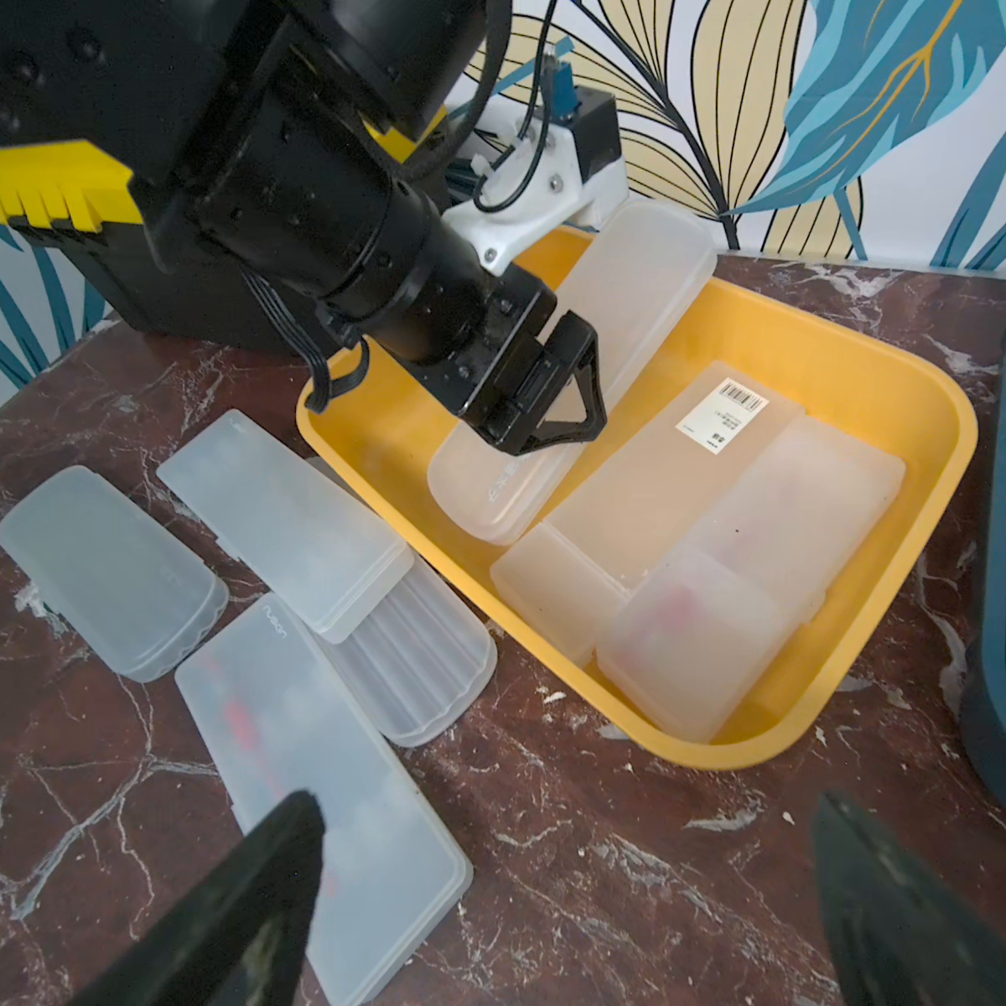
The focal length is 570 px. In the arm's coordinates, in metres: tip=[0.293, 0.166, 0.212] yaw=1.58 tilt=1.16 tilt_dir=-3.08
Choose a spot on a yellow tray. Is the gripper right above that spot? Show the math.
Yellow tray: at (729, 754)
Where the gripper would land: (624, 927)
Gap right in the picture ≈ 0.046 m
Gap up in the picture ≈ 0.044 m
Picture right, in the arm's axes = (cos(yaw), sin(yaw)) = (cos(1.58), sin(1.58)) = (-0.009, 1.000)
Picture up, in the arm's axes = (-sin(yaw), cos(yaw)) = (-1.000, -0.009)
Move = gap right · picture right + gap up · picture up = 0.046 · (-0.009, 1.000) + 0.044 · (-1.000, -0.009) = (-0.044, 0.046) m
Target = tip + move = (0.293, 0.166) + (-0.044, 0.046) = (0.249, 0.212) m
Distance to move = √((-0.044)² + 0.046²) = 0.064 m
Lined up (within 0.02 m)? 0.064 ≥ 0.02, so no
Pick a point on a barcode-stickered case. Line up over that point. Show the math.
Barcode-stickered case: at (693, 453)
Where the gripper would land: (624, 927)
Gap right in the picture ≈ 0.059 m
Gap up in the picture ≈ 0.219 m
Picture right, in the arm's axes = (cos(yaw), sin(yaw)) = (cos(1.58), sin(1.58)) = (-0.009, 1.000)
Picture up, in the arm's axes = (-sin(yaw), cos(yaw)) = (-1.000, -0.009)
Move = gap right · picture right + gap up · picture up = 0.059 · (-0.009, 1.000) + 0.219 · (-1.000, -0.009) = (-0.220, 0.057) m
Target = tip + move = (0.293, 0.166) + (-0.220, 0.057) = (0.073, 0.223) m
Distance to move = √((-0.220)² + 0.057²) = 0.227 m
Lined up before moving (within 0.02 m)? 0.227 ≥ 0.02, so no
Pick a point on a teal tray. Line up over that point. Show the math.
Teal tray: at (996, 567)
Where the gripper would land: (624, 927)
Gap right in the picture ≈ 0.167 m
Gap up in the picture ≈ 0.107 m
Picture right, in the arm's axes = (cos(yaw), sin(yaw)) = (cos(1.58), sin(1.58)) = (-0.009, 1.000)
Picture up, in the arm's axes = (-sin(yaw), cos(yaw)) = (-1.000, -0.009)
Move = gap right · picture right + gap up · picture up = 0.167 · (-0.009, 1.000) + 0.107 · (-1.000, -0.009) = (-0.109, 0.166) m
Target = tip + move = (0.293, 0.166) + (-0.109, 0.166) = (0.184, 0.332) m
Distance to move = √((-0.109)² + 0.166²) = 0.199 m
Lined up before moving (within 0.02 m)? 0.199 ≥ 0.02, so no
